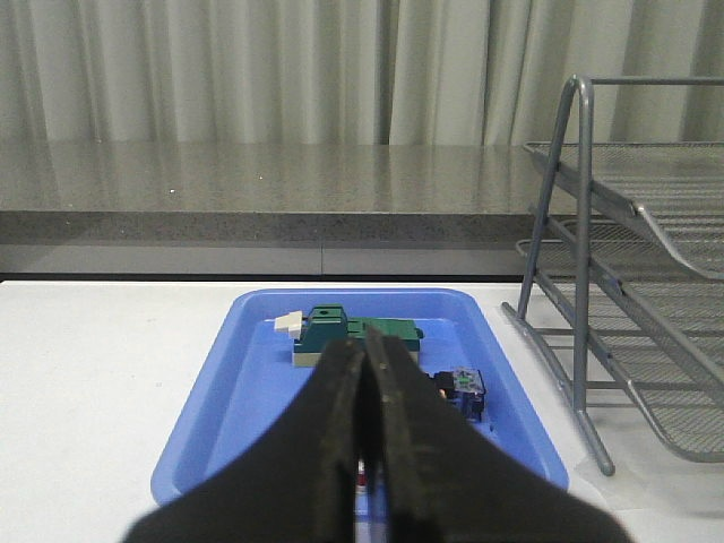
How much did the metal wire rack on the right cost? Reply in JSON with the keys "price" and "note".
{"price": null, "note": "The photo doesn't show what the rack cost, so I can't tell."}

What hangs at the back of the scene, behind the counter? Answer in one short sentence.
Pale, pleated curtains hang at the back.

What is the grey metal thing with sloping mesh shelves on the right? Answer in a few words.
A metal wire rack

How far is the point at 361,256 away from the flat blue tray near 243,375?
It comes to 26.6 centimetres.

